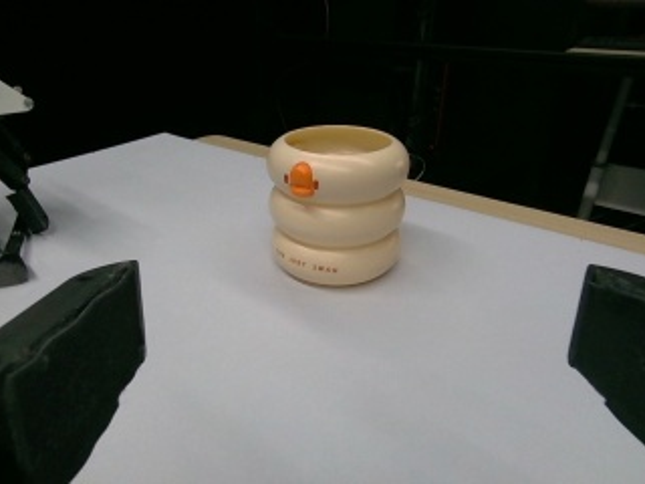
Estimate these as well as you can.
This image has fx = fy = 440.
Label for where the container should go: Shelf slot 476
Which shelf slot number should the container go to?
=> The container should go to shelf slot 476.
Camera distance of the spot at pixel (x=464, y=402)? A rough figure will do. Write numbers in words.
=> twenty-three centimetres
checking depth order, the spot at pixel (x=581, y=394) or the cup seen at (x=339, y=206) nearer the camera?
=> the spot at pixel (x=581, y=394)
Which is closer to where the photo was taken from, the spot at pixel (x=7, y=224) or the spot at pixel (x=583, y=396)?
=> the spot at pixel (x=583, y=396)
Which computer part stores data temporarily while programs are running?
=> RAM
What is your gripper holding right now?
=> Nothing
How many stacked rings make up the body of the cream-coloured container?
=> Three
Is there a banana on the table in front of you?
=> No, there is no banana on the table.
